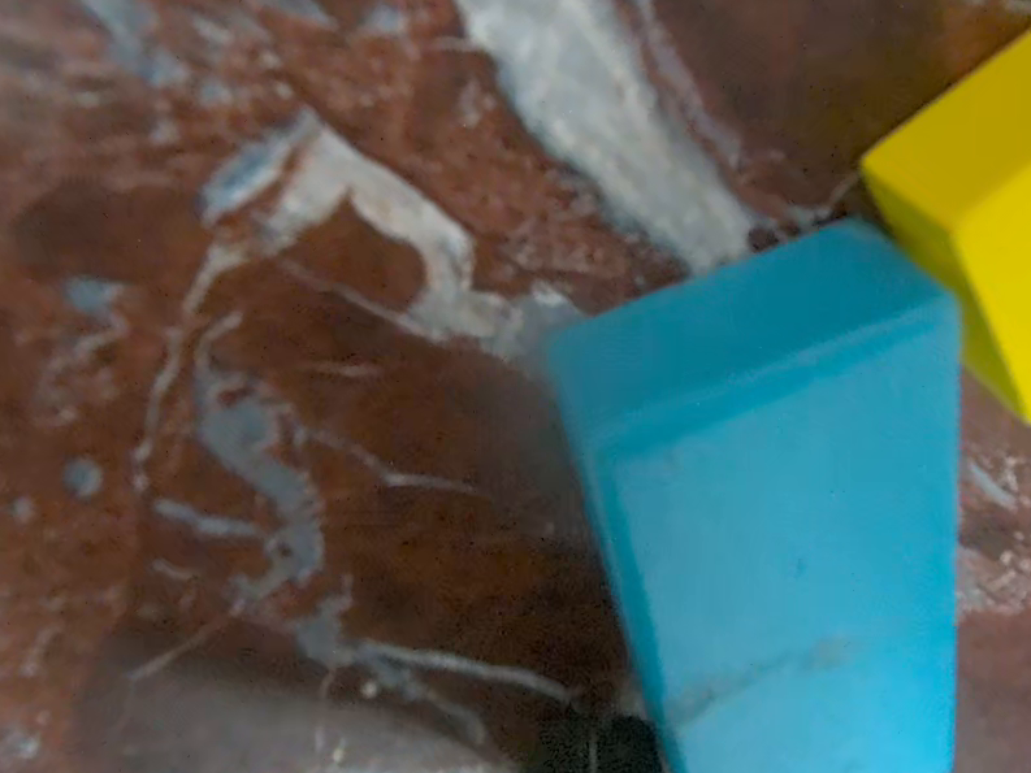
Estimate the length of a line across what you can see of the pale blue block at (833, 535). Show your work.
True size ≈ 3.0 cm
Opposite edges: (616, 601), (956, 499)
Size in the image = √((956 − 616)² + (601 − 499)²) = 355 px
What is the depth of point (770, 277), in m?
0.070
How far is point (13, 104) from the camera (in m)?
0.053
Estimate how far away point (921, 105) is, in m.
0.072
